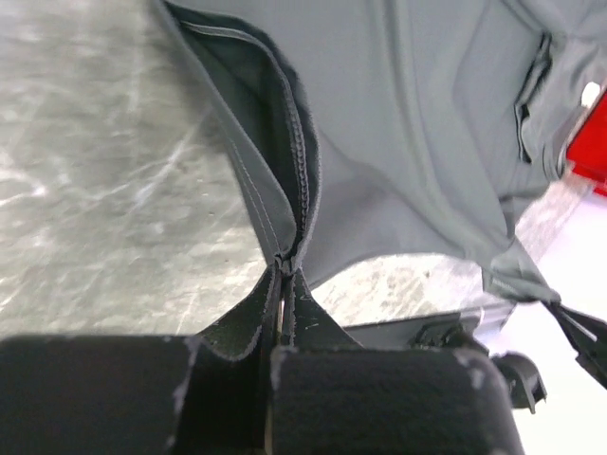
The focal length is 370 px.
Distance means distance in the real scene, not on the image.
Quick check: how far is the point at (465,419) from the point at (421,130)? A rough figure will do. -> approx. 31 centimeters
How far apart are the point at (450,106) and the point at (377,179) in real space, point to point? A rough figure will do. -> approx. 9 centimeters
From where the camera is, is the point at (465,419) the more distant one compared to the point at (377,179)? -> no
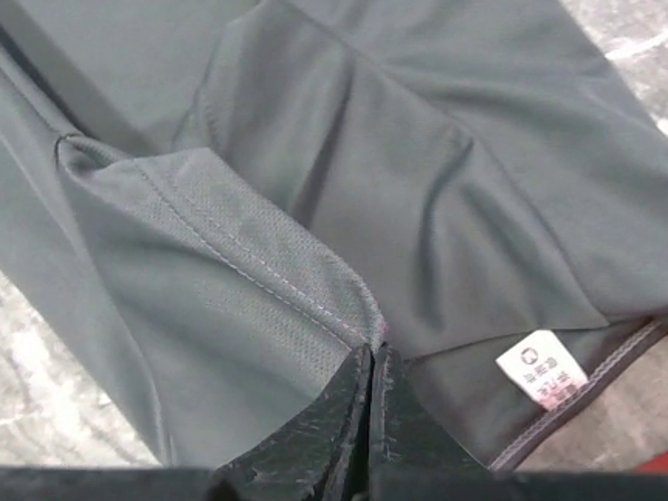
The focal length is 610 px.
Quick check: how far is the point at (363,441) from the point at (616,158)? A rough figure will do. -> approx. 16 centimeters
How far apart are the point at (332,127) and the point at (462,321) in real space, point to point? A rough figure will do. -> approx. 9 centimeters
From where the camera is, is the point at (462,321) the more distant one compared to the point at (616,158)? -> yes
